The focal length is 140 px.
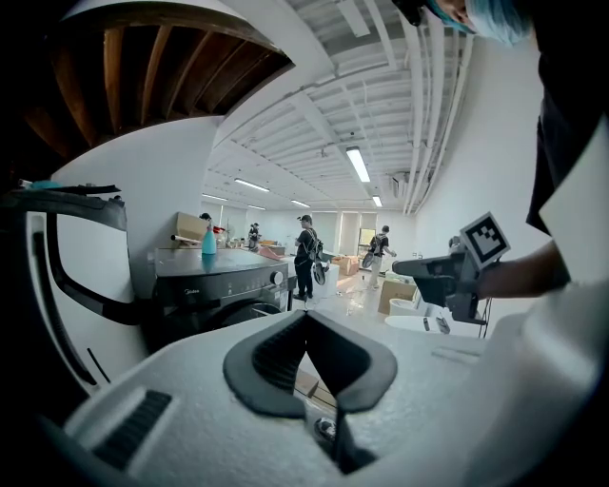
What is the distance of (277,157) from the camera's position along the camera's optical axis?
2934 millimetres

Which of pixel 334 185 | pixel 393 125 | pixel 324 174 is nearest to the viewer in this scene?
pixel 393 125

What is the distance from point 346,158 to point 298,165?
4.359 ft

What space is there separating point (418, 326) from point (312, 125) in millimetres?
2724

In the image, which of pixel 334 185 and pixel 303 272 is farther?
pixel 334 185

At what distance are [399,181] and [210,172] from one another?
16.634 feet

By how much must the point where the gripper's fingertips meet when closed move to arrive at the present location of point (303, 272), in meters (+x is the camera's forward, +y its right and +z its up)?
(2.672, -0.042, -0.582)

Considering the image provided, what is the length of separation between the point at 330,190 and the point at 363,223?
5.687ft

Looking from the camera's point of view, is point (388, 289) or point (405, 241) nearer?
point (388, 289)

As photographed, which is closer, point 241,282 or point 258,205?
point 241,282

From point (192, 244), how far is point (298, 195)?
461.8 centimetres

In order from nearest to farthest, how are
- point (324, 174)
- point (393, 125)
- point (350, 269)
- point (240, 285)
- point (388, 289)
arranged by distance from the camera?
point (240, 285), point (393, 125), point (388, 289), point (324, 174), point (350, 269)

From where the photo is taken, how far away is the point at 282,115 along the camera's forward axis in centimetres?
165.3

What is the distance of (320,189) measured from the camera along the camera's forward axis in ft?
15.856

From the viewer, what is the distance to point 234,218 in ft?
17.661

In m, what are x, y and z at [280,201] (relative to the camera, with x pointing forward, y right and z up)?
(5.279, -0.924, 1.477)

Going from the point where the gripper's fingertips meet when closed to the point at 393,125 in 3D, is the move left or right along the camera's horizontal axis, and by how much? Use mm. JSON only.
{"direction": "right", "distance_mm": 1206}

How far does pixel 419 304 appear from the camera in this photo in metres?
1.694

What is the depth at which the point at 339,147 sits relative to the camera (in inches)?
82.01

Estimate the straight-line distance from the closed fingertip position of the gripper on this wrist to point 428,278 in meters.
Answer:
0.194

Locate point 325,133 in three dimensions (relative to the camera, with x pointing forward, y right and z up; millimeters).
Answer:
(1743, 297, 1501)

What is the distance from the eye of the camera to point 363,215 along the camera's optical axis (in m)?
5.171

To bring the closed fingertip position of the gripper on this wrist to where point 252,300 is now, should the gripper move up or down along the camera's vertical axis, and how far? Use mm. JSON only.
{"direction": "down", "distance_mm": 208}

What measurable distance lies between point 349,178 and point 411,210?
2.885 meters

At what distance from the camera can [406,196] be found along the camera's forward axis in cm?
327.9

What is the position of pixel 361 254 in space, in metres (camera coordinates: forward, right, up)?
(4.983, 2.032, -0.514)

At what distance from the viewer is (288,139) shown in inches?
88.63
